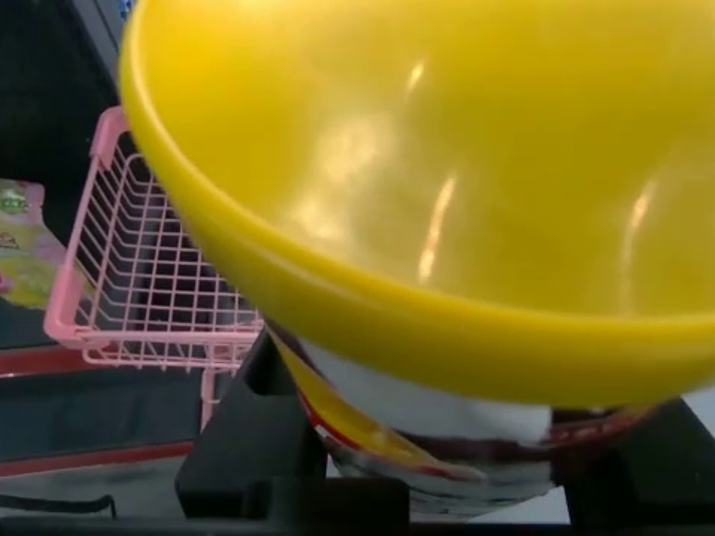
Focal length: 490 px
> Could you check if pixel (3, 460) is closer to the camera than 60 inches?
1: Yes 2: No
1
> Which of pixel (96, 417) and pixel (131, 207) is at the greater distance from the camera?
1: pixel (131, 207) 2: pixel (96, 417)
2
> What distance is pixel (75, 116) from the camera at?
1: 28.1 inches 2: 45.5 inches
1
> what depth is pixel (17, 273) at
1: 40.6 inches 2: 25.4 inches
2
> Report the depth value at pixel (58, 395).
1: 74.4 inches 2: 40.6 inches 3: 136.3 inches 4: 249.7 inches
2
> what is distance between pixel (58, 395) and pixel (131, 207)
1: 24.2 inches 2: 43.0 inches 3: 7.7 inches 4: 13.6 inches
1
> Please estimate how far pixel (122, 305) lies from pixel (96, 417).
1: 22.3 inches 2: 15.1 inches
1
